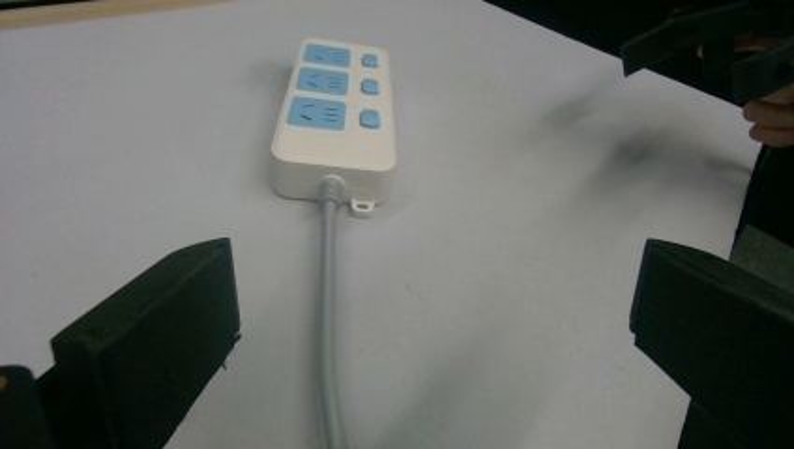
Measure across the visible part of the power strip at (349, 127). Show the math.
Physical size ~ 7.2 cm
Edges: (281, 110), (393, 138)
Size in the image = sqrt((393 - 281)**2 + (138 - 110)**2) = 115 px
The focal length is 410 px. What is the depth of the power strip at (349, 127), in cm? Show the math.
Distance = focal length * physical size / size in the image = 410 * 7.2 / 115 = 25.7 cm
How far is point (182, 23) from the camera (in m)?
0.37
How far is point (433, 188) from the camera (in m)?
0.27
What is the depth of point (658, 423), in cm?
18.3
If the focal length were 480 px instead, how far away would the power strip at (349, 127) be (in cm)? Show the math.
Distance = focal length * physical size / size in the image = 480 * 7.2 / 115 = 30.1 cm
